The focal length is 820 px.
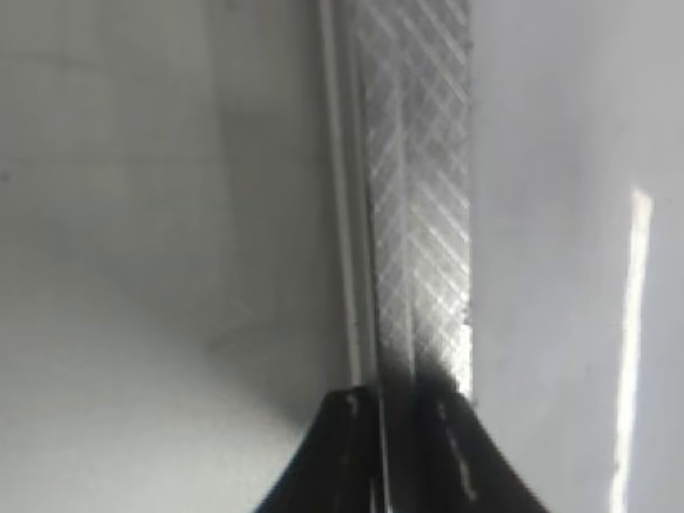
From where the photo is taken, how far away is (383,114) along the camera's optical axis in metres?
0.098

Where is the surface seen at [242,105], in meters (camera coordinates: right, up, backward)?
(-0.012, 0.018, -0.098)

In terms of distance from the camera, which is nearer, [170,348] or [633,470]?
[170,348]

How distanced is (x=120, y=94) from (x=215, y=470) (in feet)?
0.182

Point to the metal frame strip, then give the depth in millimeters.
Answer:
(416,115), 100 millimeters

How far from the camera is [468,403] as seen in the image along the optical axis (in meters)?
0.118

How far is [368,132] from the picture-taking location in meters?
0.099

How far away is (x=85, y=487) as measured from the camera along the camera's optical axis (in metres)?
0.114

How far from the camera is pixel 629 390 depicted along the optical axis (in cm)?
13.1

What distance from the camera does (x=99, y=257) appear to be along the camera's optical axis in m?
0.101

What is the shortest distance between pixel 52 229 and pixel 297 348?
36 mm

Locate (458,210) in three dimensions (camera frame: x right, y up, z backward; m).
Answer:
(0.015, 0.006, -0.107)

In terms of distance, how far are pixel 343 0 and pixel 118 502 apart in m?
0.074

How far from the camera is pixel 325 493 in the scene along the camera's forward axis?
0.091m

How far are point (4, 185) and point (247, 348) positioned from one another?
3.7cm

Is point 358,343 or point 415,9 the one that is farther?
point 358,343

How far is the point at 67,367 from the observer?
106 mm

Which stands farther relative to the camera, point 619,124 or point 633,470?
point 633,470
